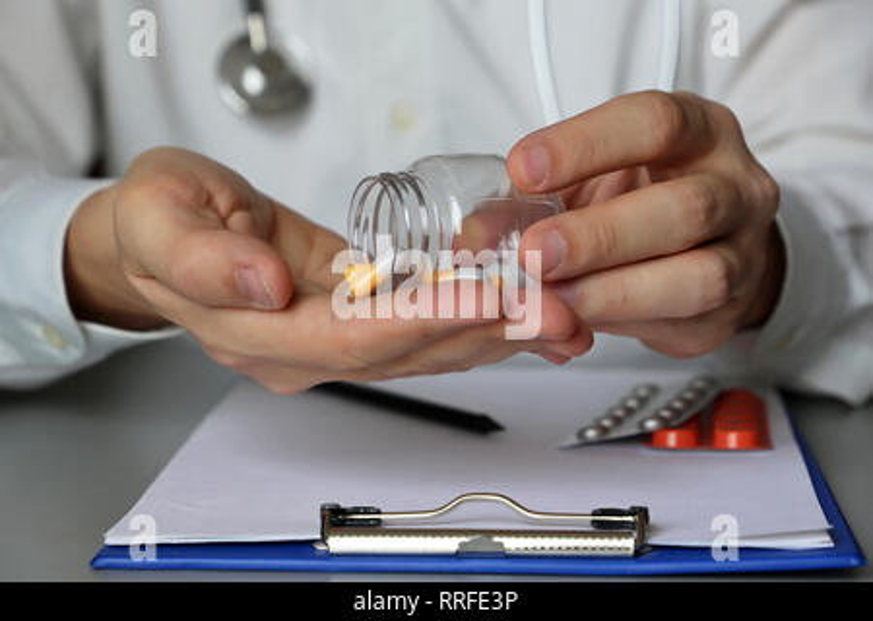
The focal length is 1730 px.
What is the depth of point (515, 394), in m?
0.696
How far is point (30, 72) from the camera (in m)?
0.865
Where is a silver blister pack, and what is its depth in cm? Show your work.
Position in the image: (648, 410)
Edges: (561, 443), (724, 383)
Apparent size = sqrt((724 - 561)^2 + (443 - 383)^2) = 174 px
Actual size: about 6.5 cm
Distance from the camera = focal length * actual size / apparent size = 1730 * 6.5 / 174 = 64.6 cm
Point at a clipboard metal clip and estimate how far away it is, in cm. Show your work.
Position in the image: (476, 540)
Edges: (324, 528), (643, 532)
Apparent size = sqrt((643 - 324)^2 + (532 - 528)^2) = 319 px
Actual size: about 9.6 cm
Distance from the camera = focal length * actual size / apparent size = 1730 * 9.6 / 319 = 52.1 cm
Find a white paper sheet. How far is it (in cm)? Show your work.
Position in the image: (443, 462)
Edges: (175, 462), (804, 468)
Apparent size = sqrt((804 - 175)^2 + (468 - 462)^2) = 629 px
Actual size: about 21.6 cm
Distance from the camera = focal length * actual size / apparent size = 1730 * 21.6 / 629 = 59.4 cm
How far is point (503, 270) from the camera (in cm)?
57.8
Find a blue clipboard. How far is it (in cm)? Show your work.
Position in the image: (505, 567)
Edges: (92, 561), (860, 550)
Apparent size = sqrt((860 - 92)^2 + (561 - 550)^2) = 768 px
Actual size: about 22.9 cm
Distance from the camera = focal length * actual size / apparent size = 1730 * 22.9 / 768 = 51.6 cm
